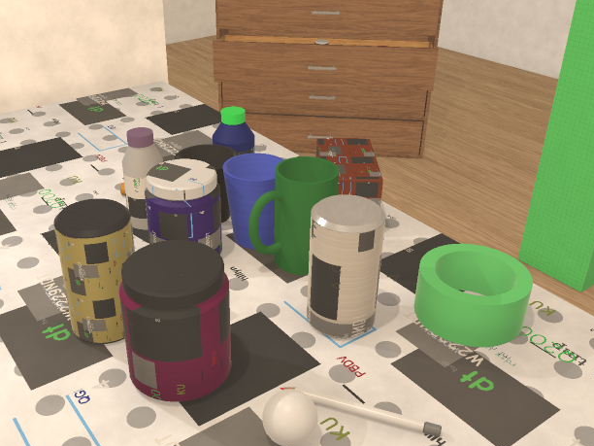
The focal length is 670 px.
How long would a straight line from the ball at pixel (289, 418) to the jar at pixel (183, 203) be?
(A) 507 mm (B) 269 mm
B
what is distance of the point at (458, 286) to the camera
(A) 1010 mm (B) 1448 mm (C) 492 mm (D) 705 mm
D
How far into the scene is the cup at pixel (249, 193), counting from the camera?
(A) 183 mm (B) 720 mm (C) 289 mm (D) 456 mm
B
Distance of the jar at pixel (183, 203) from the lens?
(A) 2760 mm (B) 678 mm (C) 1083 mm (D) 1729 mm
B
